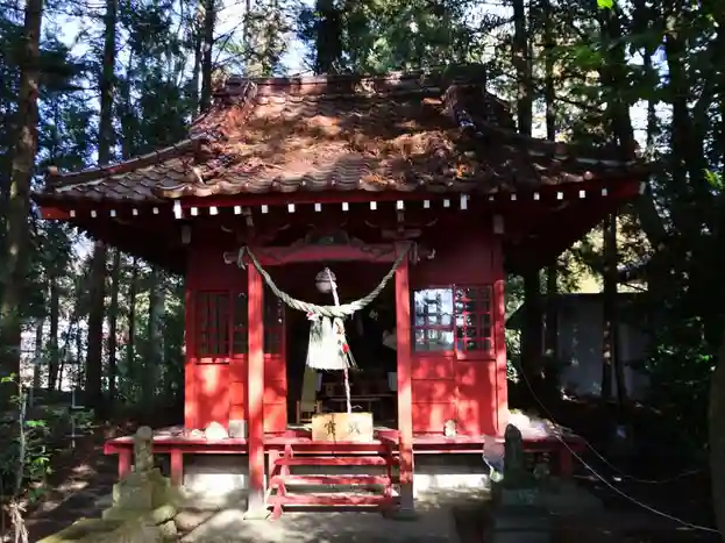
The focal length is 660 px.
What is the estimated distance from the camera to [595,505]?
7.53 m

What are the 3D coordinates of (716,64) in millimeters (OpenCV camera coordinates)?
(2784, -1631, 5247)

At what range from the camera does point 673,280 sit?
882 centimetres

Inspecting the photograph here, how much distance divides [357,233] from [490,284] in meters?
1.79

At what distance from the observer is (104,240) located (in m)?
8.85

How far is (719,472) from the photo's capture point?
12.1 ft

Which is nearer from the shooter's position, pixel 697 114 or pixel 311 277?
pixel 697 114

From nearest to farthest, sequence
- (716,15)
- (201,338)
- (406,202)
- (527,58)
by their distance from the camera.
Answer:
(716,15), (406,202), (201,338), (527,58)

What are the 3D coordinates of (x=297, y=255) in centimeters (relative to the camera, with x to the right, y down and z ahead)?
(-74, -19, 747)

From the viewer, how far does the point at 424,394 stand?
8160 mm

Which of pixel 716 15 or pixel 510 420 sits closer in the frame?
pixel 716 15

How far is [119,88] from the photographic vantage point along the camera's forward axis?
16.2 m

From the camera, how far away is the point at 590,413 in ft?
45.7

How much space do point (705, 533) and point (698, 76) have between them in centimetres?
439

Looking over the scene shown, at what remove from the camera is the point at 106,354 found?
24.3 metres

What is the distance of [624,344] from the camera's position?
19.1 metres

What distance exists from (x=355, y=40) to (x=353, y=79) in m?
7.73

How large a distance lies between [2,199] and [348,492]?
458 inches

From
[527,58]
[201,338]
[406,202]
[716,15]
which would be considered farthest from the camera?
[527,58]

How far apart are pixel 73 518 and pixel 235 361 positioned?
276 cm

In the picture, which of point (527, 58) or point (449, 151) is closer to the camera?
point (449, 151)

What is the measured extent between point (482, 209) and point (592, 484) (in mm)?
4134

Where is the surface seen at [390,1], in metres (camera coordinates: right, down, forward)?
(0.74, -7.16, 17.49)
